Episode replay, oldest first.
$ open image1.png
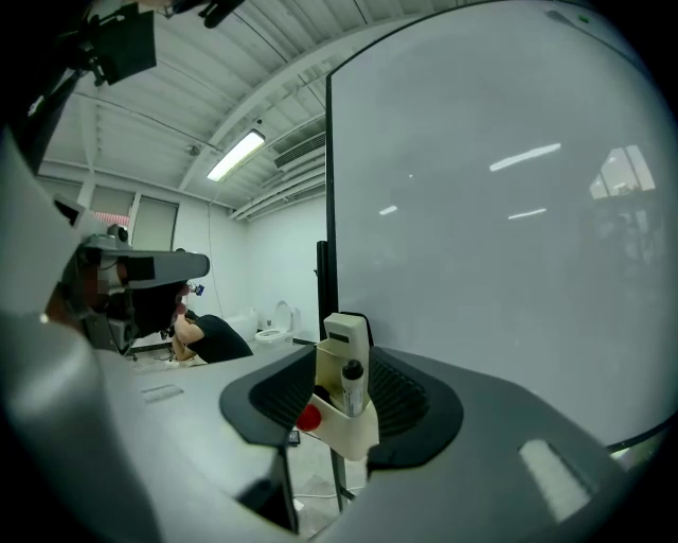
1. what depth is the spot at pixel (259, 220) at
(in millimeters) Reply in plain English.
Somewhere near 3586 millimeters.
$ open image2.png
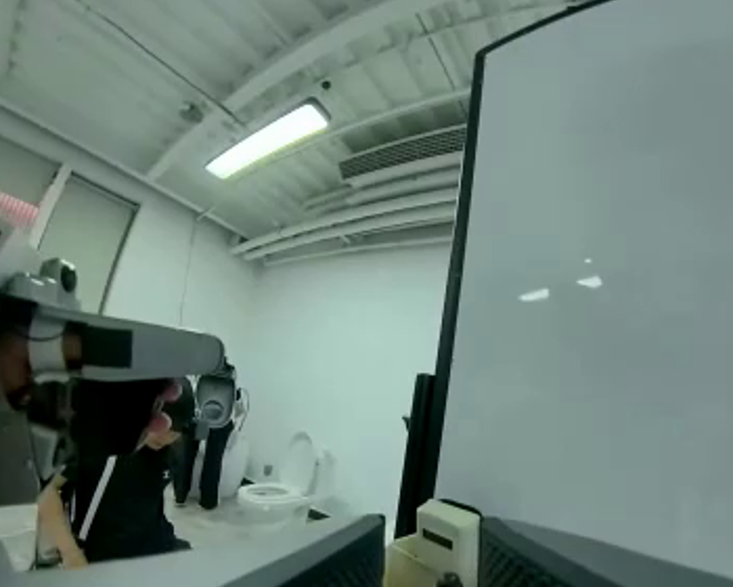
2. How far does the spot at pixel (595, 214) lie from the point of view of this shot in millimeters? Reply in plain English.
It's roughly 252 millimeters from the lens.
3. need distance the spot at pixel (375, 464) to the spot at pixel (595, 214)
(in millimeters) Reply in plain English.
Around 2754 millimeters.
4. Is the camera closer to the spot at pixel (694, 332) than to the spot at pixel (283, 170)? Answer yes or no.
yes
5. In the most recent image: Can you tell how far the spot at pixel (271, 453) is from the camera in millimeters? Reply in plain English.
The depth is 3364 millimeters.
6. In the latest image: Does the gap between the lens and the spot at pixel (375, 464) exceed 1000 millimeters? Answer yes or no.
yes
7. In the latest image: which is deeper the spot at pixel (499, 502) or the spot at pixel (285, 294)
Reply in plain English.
Looks like the spot at pixel (285, 294).
